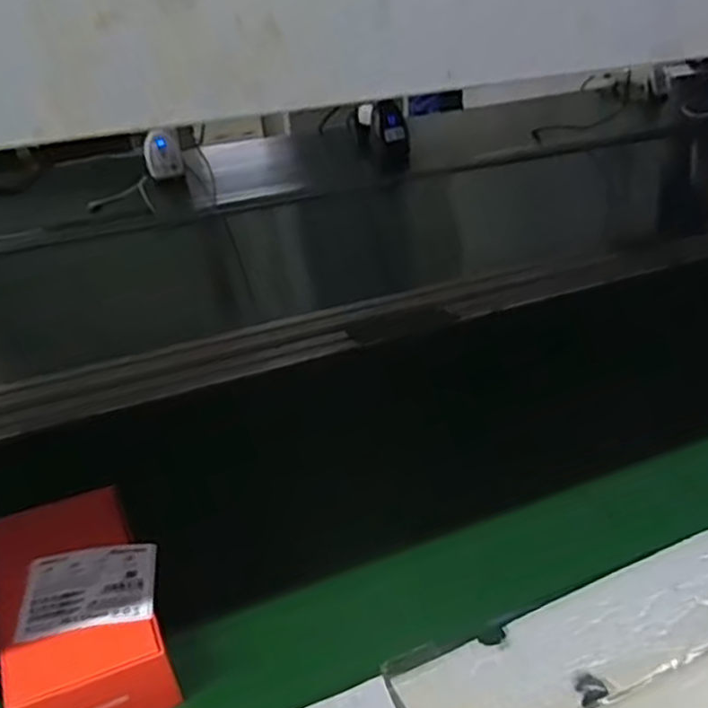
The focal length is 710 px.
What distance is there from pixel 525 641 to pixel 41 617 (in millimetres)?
317

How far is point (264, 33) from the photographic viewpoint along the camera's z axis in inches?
10.01

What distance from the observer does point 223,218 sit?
1.418 meters

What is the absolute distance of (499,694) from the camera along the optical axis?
0.420m

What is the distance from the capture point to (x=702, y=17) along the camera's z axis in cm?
31.7

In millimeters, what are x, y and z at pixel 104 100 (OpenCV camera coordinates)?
(-76, -75, 243)

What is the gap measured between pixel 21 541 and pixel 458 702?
0.325m

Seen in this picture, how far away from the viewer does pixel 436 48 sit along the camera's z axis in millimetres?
279

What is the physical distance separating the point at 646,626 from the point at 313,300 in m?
1.151

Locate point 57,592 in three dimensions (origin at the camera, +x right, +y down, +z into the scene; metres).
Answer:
(-0.192, 0.158, 0.454)

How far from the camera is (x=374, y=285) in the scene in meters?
1.576

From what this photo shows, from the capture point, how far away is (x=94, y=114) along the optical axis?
244 millimetres

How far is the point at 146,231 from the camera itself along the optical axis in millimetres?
1325

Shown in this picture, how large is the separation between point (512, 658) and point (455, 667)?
0.131ft

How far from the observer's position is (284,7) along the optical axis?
0.253 meters

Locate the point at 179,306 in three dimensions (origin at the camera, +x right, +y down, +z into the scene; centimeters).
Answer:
(-31.7, -7.3, 137.6)

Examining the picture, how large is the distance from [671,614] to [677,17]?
366 mm

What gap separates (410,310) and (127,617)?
519mm
